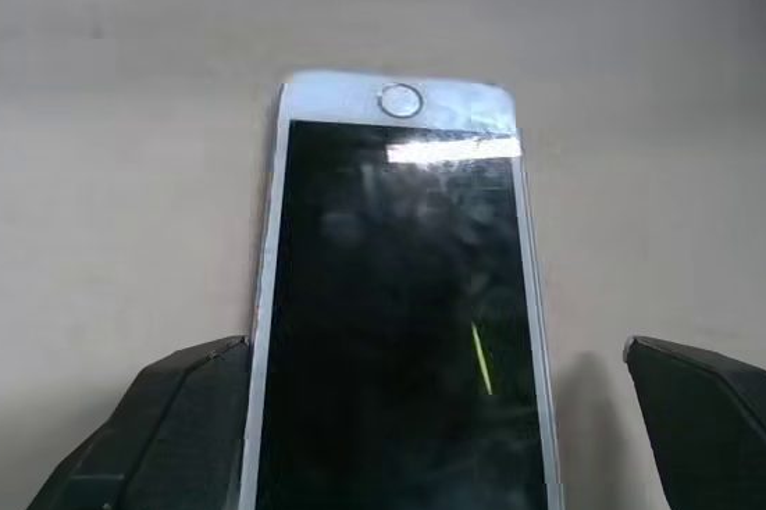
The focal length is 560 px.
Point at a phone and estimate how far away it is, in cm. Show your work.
Pixel: (399, 377)
Edges: (251, 362), (548, 365)
Span in pixels = sqrt((548 - 251)^2 + (365 - 362)^2) = 297 px
Actual span ≈ 5.5 cm
Distance = focal length * actual span / span in pixels = 560 * 5.5 / 297 = 10.4 cm
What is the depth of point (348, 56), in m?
0.136
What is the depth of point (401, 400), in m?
0.098
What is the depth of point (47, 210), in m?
0.112
